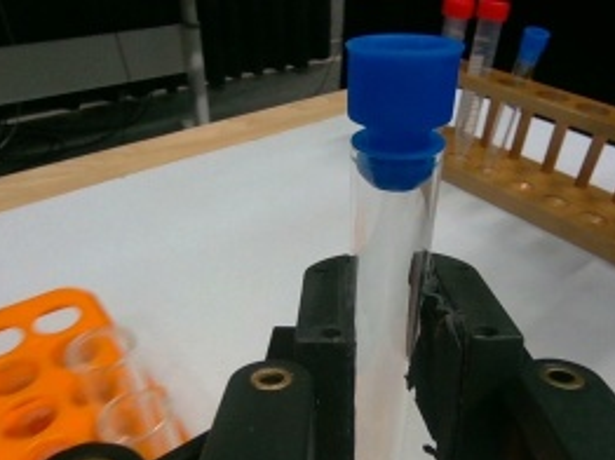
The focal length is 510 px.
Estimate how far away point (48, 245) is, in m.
0.330
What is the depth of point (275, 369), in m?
0.072
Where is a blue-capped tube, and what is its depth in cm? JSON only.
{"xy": [402, 64], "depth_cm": 6.0}
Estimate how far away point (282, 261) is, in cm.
32.9
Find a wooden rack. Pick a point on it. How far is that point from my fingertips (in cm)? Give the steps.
Where the fingertips would meet: at (381, 316), depth ≈ 11.4 cm
Wooden rack: at (613, 226), depth ≈ 35.5 cm
Ahead = object depth - fingertip depth = 35.5 - 11.4 = 24.1 cm
Right of the fingertips ≈ 18.4 cm
Down from the fingertips ≈ -4.7 cm
Straight-line distance = sqrt(ahead^2 + right^2 + down^2) = sqrt(24.1^2 + 18.4^2 + (-4.7)^2) = 30.7 cm
